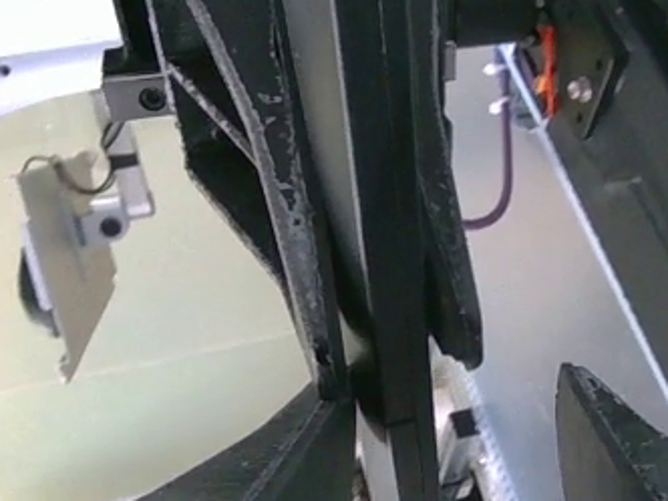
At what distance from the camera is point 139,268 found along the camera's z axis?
1649mm

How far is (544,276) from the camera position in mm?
556

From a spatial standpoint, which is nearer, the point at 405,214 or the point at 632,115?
the point at 405,214

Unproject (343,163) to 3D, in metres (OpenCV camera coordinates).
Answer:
(0.002, -0.012, 0.108)

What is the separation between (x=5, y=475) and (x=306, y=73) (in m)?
2.046

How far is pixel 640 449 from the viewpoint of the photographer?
0.092 m

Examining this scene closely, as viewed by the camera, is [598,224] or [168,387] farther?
[168,387]

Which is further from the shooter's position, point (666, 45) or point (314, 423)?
point (666, 45)

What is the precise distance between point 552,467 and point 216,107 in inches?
21.42

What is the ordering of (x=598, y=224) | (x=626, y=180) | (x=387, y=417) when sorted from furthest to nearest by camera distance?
1. (x=598, y=224)
2. (x=626, y=180)
3. (x=387, y=417)

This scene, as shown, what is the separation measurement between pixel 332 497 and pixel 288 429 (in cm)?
1.1

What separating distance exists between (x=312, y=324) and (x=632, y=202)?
323 millimetres

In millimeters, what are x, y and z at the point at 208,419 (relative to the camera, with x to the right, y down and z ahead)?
(-293, 405, 1933)

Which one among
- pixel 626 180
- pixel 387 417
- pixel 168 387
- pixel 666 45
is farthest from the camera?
pixel 168 387

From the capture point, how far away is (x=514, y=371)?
0.673m

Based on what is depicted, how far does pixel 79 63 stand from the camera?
0.405 m

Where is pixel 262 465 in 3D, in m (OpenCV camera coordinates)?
(-0.008, 0.025, 0.094)

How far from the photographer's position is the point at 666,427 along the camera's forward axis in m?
0.410

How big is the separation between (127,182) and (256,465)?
86.6 cm

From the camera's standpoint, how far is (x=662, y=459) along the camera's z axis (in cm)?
8.9

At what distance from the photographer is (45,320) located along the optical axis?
0.787 meters

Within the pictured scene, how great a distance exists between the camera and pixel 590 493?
0.093 metres

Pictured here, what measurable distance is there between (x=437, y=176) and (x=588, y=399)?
41 mm
